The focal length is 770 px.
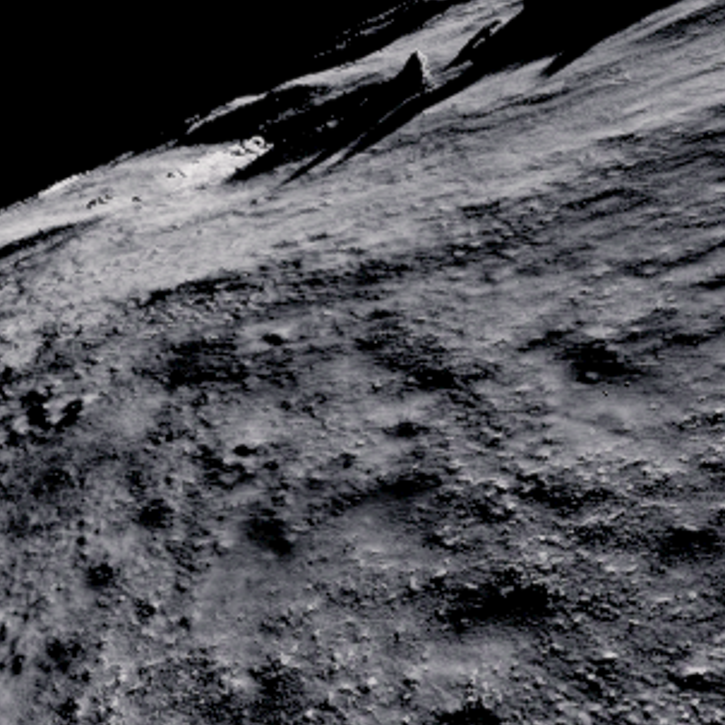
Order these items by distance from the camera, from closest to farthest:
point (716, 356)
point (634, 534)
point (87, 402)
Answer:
point (634, 534)
point (716, 356)
point (87, 402)

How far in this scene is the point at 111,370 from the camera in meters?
17.0

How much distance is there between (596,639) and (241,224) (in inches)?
928

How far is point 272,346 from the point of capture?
14216 millimetres

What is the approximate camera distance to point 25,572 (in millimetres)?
10998

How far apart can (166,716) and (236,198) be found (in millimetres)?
29870

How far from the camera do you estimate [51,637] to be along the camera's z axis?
370 inches

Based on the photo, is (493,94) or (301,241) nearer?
(301,241)

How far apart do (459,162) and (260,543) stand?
1652cm

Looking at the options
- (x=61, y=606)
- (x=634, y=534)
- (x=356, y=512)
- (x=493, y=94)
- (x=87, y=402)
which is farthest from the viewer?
(x=493, y=94)

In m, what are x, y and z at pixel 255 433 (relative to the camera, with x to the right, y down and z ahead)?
(-1.54, 0.90, 11.49)

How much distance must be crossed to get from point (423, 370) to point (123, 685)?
501cm

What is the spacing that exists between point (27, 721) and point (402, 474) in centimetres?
433

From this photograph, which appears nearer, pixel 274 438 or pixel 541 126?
pixel 274 438

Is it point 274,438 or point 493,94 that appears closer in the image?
point 274,438

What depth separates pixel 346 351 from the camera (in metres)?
12.5

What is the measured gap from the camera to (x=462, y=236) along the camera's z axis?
15.3m

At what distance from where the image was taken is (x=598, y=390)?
837 cm

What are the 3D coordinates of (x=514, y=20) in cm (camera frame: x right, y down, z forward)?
(1048, -2343, 4902)

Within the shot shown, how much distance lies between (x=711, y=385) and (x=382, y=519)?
11.4ft

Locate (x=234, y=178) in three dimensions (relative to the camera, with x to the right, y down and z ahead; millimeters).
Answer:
(-7150, -10329, 41424)

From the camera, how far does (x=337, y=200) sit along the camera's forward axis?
2489 centimetres

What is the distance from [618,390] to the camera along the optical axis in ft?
26.9
